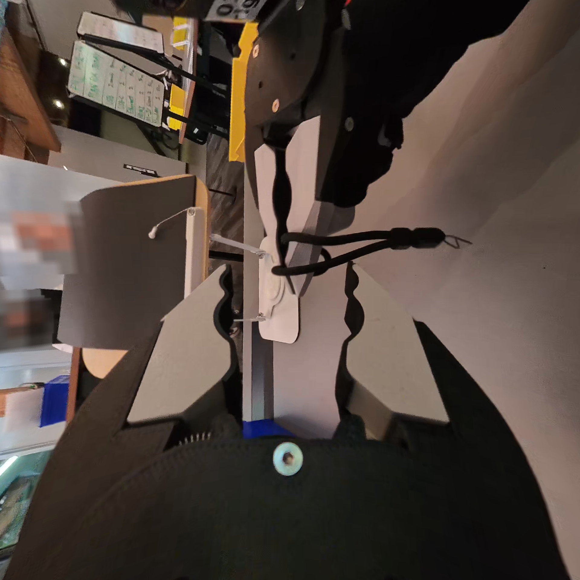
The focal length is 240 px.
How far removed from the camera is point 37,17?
465.0 centimetres

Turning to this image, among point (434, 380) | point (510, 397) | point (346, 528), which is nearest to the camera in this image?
point (346, 528)

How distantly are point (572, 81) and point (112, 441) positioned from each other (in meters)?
0.297

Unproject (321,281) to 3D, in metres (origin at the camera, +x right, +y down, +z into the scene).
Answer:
(0.048, -0.013, 0.373)

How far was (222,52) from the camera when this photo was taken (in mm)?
2678

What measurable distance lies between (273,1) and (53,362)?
427.2 cm

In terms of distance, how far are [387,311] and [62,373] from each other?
4315mm

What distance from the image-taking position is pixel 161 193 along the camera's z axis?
410 millimetres

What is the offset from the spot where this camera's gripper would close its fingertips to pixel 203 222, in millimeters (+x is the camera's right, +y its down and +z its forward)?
(-137, -92, 235)

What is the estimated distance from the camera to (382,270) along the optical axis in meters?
0.277

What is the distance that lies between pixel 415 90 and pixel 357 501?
0.199 m

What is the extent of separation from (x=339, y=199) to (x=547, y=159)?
15.2 centimetres

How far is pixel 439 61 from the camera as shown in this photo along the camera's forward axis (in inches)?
5.61

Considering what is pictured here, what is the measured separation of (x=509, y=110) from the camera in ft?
0.605

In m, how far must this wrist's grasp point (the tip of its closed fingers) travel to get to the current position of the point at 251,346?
0.485

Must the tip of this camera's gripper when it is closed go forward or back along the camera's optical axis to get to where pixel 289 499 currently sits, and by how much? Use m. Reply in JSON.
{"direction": "back", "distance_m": 0.108}

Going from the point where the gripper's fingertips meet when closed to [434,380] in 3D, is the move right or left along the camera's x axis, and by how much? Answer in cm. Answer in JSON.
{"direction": "right", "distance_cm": 4.1}

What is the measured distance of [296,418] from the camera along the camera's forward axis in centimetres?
41.8

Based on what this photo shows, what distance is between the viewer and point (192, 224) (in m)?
0.368

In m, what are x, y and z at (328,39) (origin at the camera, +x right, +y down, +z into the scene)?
(0.018, -0.116, 0.113)

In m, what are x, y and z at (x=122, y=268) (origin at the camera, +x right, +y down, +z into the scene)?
(-0.290, -0.037, 0.421)

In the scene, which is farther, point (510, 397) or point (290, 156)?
point (510, 397)

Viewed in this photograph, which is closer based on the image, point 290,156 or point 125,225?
point 290,156

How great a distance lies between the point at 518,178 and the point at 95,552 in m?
0.271

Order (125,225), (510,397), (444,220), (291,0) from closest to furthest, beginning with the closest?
(291,0), (510,397), (444,220), (125,225)

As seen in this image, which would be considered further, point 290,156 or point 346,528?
point 290,156

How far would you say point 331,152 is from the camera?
0.394 ft
